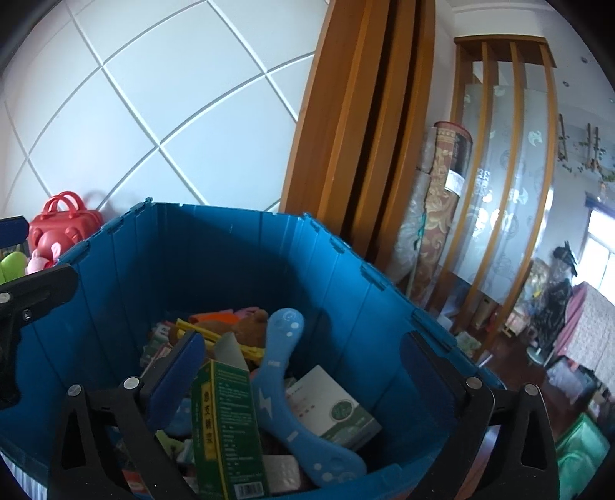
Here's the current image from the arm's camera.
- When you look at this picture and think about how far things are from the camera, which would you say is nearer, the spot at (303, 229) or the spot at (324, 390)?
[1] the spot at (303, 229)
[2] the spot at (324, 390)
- 2
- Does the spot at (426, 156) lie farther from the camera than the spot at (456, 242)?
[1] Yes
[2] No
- 2
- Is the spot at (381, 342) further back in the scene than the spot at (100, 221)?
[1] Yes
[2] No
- 2
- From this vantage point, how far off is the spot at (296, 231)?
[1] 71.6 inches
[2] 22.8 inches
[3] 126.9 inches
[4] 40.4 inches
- 2
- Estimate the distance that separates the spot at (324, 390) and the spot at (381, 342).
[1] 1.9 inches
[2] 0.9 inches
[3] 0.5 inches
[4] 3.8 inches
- 4
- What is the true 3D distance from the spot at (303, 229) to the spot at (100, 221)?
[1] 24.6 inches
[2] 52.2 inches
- 1
